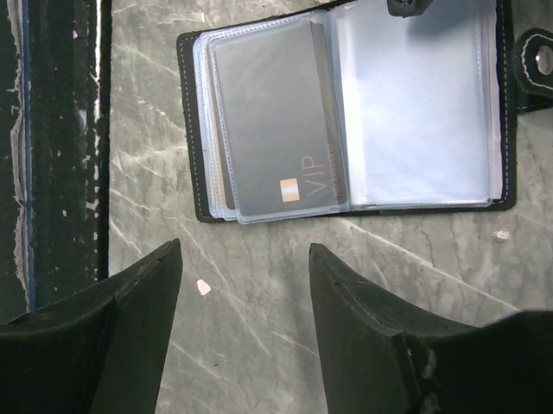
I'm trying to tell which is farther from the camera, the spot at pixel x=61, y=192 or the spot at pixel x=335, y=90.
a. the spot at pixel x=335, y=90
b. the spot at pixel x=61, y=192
b
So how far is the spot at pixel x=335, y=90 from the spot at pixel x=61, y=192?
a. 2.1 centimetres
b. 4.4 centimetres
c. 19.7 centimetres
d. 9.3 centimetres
c
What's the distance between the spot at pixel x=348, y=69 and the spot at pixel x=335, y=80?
0.8 centimetres
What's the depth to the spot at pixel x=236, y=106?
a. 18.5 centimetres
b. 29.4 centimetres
a
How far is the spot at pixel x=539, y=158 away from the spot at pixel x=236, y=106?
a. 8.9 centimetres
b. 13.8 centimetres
b
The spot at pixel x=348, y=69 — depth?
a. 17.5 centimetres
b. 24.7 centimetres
a
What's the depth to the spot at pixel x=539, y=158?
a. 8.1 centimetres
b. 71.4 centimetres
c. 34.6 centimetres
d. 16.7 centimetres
d
